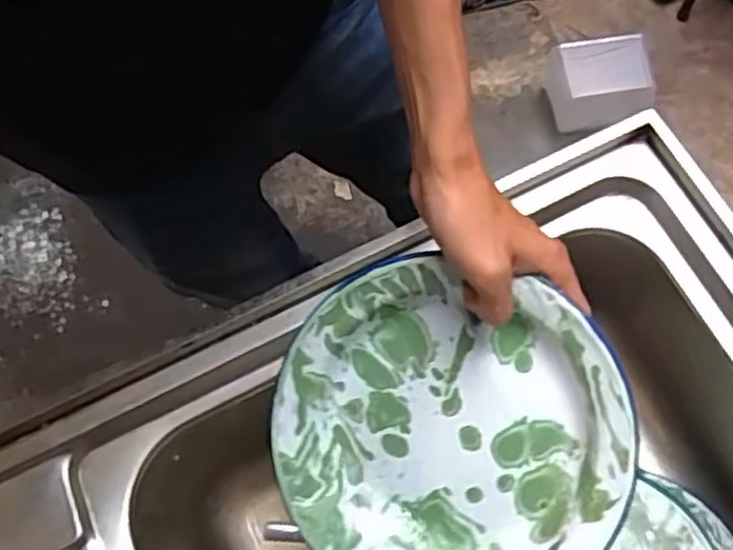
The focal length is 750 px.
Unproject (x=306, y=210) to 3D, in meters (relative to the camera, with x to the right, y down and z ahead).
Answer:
(-0.106, -0.129, 1.434)

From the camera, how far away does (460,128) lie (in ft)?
1.352

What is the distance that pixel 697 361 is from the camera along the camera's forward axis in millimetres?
583

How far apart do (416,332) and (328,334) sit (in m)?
0.056

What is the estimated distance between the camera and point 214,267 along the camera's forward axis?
0.735 meters

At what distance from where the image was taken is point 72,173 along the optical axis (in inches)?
21.60

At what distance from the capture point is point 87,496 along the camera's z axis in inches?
20.88

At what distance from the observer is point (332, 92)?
64.1 centimetres

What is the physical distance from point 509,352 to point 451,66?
0.177 metres

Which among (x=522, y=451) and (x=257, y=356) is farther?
(x=257, y=356)

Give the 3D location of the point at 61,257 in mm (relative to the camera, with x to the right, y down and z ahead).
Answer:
(-562, -40, 1458)

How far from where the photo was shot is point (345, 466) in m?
0.493

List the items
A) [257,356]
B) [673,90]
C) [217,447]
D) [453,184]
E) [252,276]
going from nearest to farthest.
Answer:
[453,184]
[257,356]
[217,447]
[252,276]
[673,90]

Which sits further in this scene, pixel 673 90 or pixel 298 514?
pixel 673 90

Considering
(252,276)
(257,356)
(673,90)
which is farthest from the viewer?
(673,90)

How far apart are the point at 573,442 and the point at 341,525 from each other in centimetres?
15.1

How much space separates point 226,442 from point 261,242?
0.723ft

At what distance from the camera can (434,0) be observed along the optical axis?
40.1cm

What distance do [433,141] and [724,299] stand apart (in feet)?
0.854

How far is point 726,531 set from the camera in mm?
595

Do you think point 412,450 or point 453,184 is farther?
point 412,450

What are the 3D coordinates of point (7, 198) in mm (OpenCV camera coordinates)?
(-688, -156, 1514)

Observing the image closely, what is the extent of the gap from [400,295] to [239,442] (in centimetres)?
27.8
